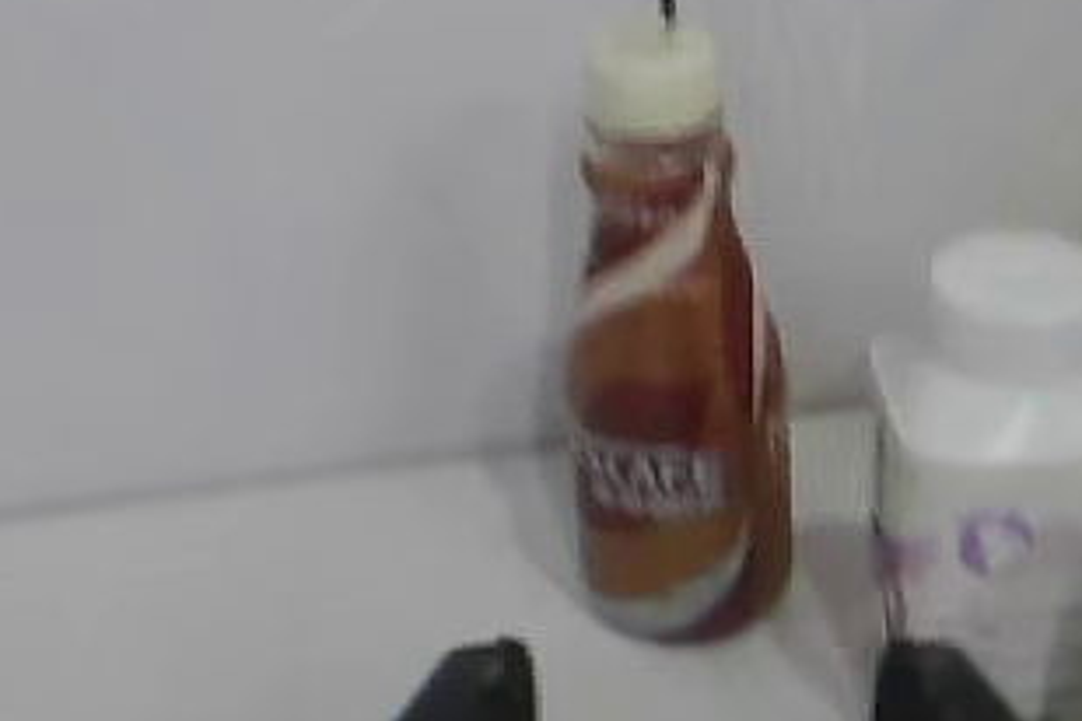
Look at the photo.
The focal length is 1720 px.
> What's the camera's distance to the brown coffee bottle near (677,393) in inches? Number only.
16.3
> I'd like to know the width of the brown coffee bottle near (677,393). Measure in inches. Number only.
2.0
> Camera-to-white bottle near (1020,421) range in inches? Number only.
14.2
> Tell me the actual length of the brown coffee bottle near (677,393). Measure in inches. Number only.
6.2
